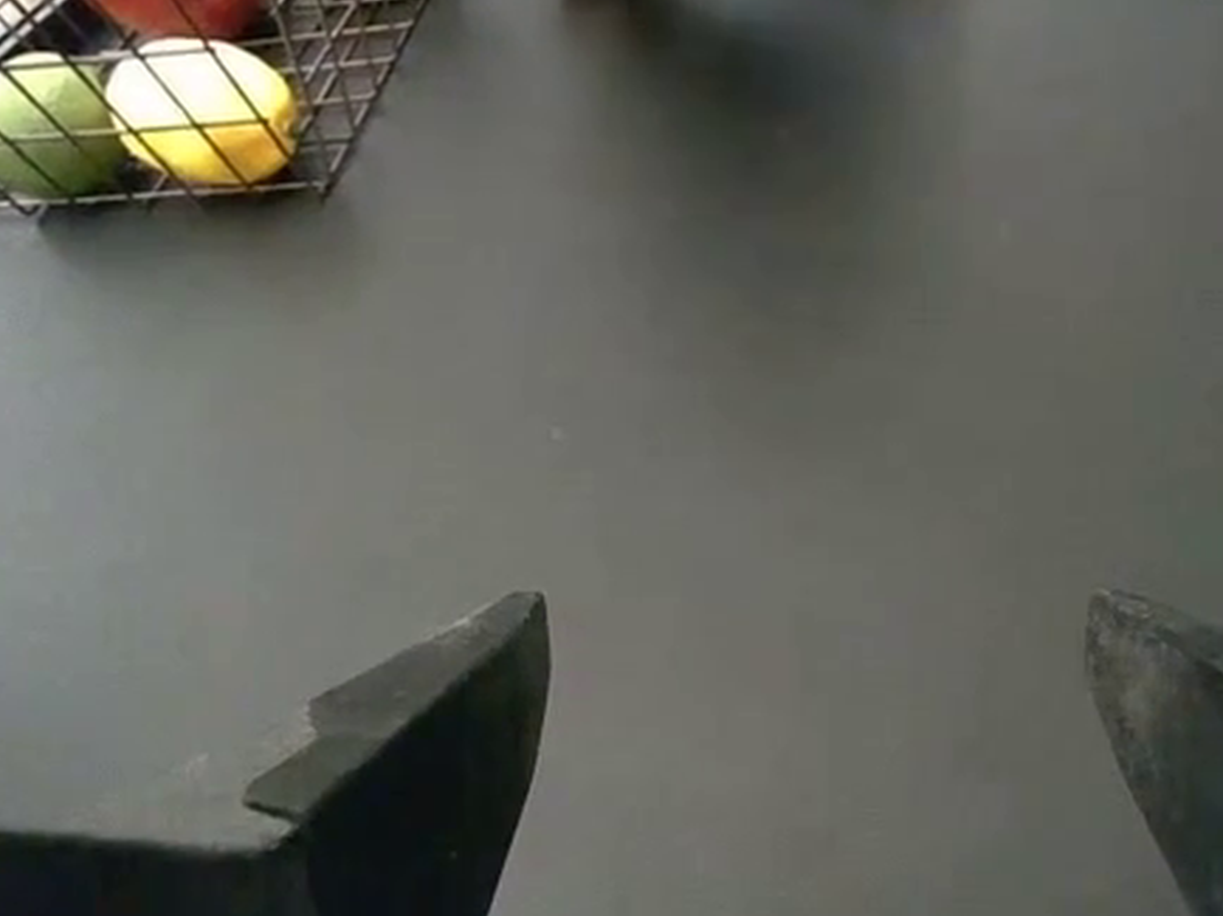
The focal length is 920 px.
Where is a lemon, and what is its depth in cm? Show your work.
Position in the image: (198, 97)
Endpoints: (109, 103), (294, 120)
Size in the image = sqrt((294 - 109)^2 + (120 - 103)^2) = 186 px
Real size ≈ 6.4 cm
Depth = focal length * real size / size in the image = 920 * 6.4 / 186 = 31.7 cm
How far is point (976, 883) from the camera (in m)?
0.18
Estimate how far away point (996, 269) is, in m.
0.28
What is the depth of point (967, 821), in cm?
18.6
